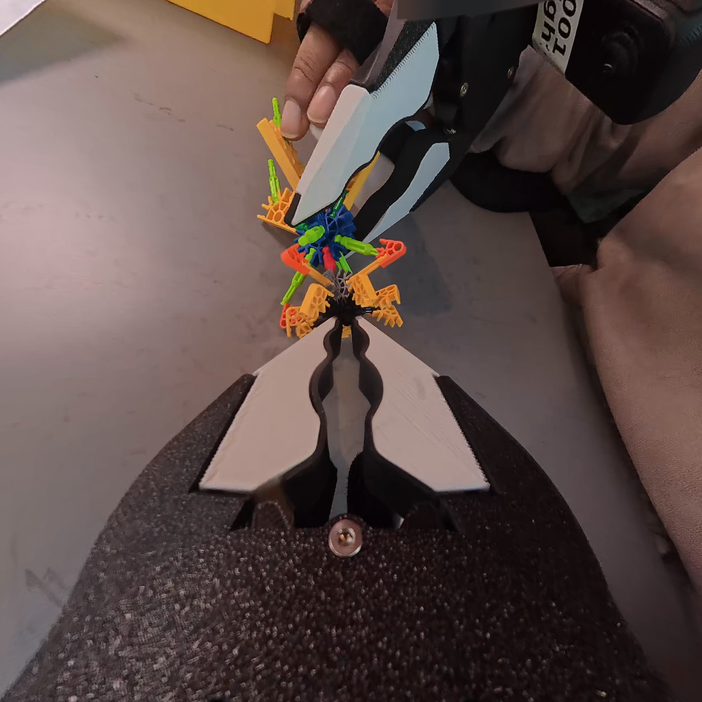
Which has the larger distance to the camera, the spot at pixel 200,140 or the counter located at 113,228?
the spot at pixel 200,140

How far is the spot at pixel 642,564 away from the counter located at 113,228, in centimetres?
38.6 centimetres

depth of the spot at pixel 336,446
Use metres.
0.157 metres

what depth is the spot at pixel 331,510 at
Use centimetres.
14.4 centimetres

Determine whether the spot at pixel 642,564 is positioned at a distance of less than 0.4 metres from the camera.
yes

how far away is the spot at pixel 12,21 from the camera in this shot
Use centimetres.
17.2 centimetres

